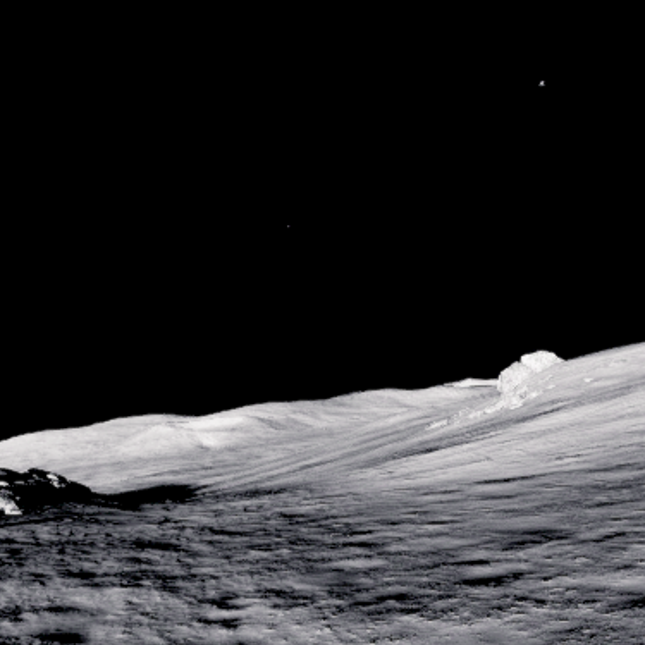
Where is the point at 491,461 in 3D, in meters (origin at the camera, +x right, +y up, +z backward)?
(6.53, -5.68, -22.19)

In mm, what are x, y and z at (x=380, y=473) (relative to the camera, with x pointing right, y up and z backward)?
(2693, -7487, -26450)

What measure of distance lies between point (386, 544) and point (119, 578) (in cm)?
539

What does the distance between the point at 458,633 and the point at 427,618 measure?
2.04 ft

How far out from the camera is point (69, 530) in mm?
17764

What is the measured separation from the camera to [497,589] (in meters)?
7.54

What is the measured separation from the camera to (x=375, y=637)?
629 centimetres

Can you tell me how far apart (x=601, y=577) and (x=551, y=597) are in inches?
36.9

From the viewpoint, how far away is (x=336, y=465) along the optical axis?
4205 centimetres

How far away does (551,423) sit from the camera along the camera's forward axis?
28.2 meters

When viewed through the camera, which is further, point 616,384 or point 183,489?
point 183,489

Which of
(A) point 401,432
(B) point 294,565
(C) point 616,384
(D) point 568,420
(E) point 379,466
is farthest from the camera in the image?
(A) point 401,432

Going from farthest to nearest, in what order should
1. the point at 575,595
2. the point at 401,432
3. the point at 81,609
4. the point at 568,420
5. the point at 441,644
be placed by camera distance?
the point at 401,432 → the point at 568,420 → the point at 81,609 → the point at 575,595 → the point at 441,644

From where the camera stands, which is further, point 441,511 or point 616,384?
point 616,384

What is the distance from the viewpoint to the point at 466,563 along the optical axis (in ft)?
29.5

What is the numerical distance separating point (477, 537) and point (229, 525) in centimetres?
834

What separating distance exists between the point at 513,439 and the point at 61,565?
2119cm

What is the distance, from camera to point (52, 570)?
11121 millimetres

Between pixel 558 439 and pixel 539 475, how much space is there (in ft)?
23.8

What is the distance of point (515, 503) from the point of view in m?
13.3

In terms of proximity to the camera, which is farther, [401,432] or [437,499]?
[401,432]

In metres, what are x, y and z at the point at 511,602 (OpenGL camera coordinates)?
(2.34, -3.57, -6.93)

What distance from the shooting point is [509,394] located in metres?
42.2
